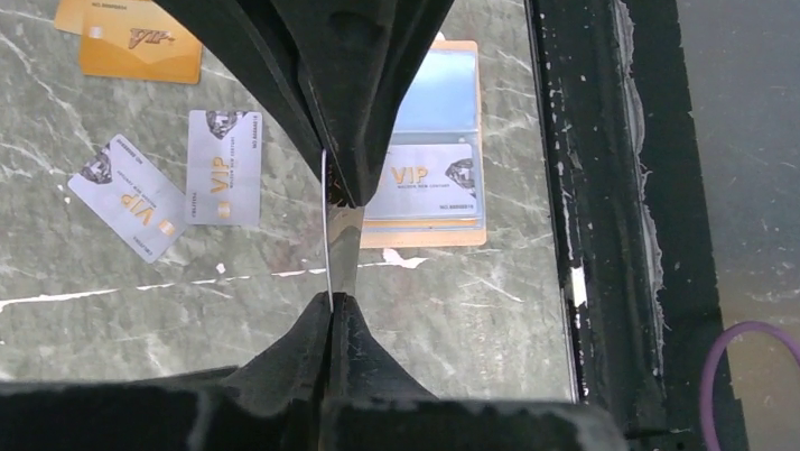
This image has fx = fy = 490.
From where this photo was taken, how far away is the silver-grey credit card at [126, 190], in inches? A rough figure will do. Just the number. 14
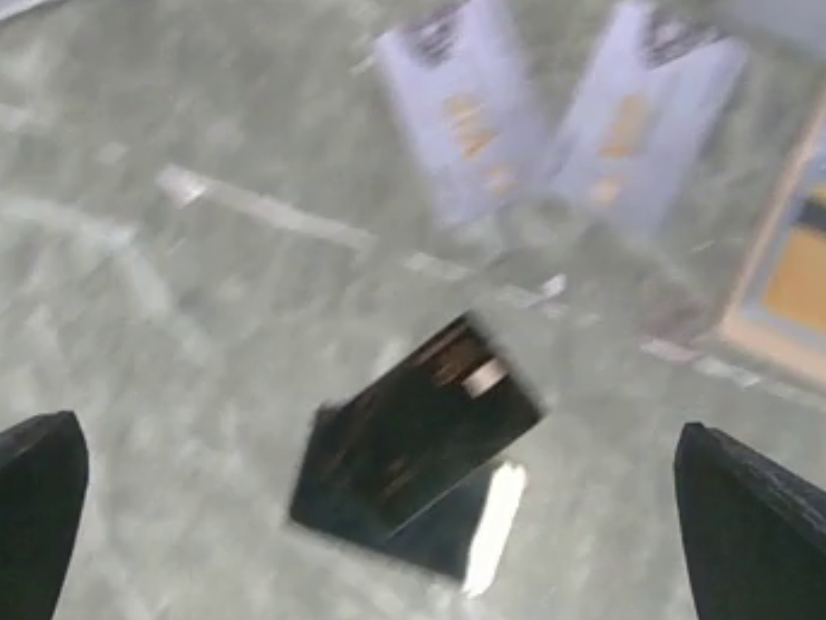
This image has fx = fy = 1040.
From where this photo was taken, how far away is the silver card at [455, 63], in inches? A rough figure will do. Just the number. 17
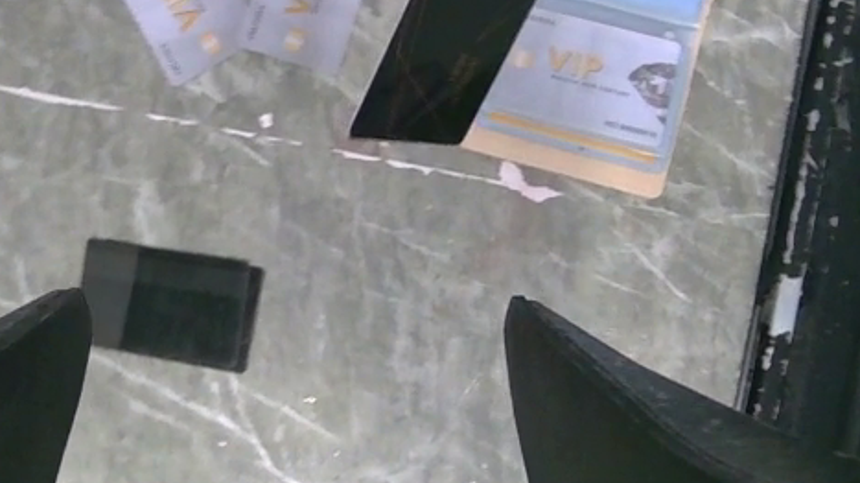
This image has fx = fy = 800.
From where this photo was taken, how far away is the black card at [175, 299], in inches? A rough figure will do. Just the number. 16
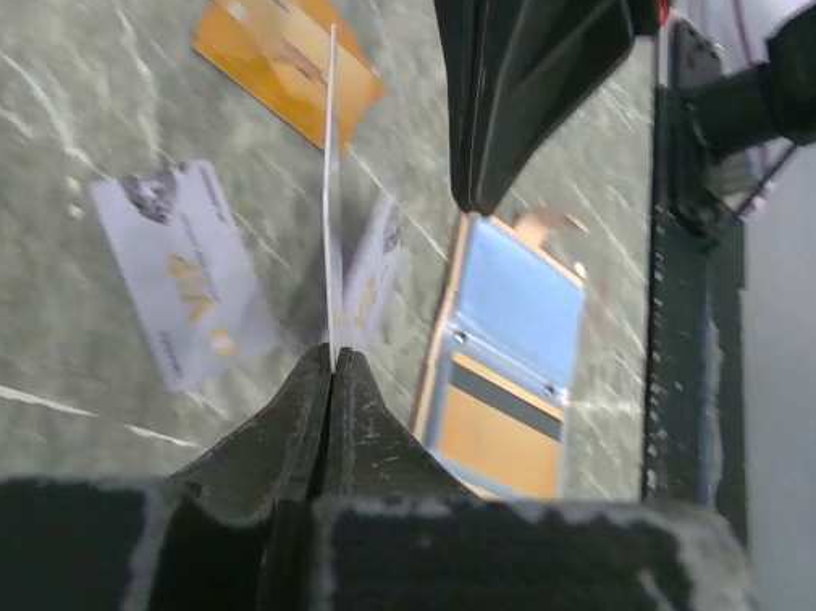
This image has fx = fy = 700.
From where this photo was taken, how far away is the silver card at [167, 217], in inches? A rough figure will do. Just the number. 11
